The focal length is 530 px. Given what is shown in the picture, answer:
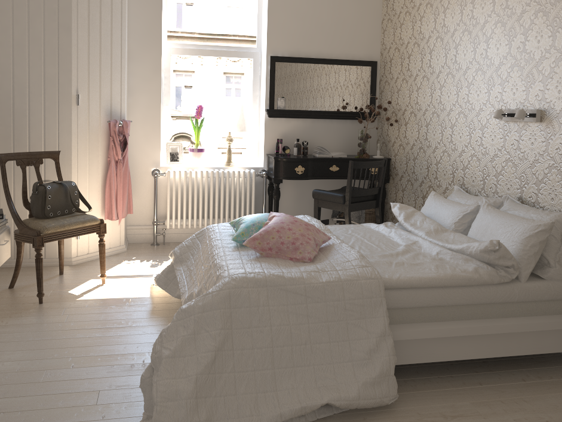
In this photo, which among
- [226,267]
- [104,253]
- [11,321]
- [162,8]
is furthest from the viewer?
[162,8]

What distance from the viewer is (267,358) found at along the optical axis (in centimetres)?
219

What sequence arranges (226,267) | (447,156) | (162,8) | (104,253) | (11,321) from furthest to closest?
1. (162,8)
2. (447,156)
3. (104,253)
4. (11,321)
5. (226,267)

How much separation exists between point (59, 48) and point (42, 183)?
1.02 metres

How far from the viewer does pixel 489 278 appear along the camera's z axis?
2523 mm

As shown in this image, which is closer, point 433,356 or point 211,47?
point 433,356

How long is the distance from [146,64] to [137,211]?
1.33 meters

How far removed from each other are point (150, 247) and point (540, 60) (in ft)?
11.0

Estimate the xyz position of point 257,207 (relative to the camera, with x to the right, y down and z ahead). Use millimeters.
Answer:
(-226, -34, 5007)

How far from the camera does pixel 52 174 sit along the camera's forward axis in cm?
394

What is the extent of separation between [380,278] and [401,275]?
165 millimetres

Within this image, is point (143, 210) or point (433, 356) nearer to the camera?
point (433, 356)

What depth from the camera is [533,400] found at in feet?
7.88

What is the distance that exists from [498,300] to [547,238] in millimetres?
432

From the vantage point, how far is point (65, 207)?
3.52 metres

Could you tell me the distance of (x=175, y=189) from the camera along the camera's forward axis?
465cm

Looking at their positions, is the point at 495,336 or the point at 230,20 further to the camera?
the point at 230,20

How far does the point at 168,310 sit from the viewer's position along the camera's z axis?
3264 millimetres

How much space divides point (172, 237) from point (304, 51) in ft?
6.95

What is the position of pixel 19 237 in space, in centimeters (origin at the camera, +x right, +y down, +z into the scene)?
(-166, 17, 335)

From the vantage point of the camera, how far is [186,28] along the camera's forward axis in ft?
15.8

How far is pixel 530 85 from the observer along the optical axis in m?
2.97

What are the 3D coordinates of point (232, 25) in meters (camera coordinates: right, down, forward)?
(-0.47, -1.78, 4.91)
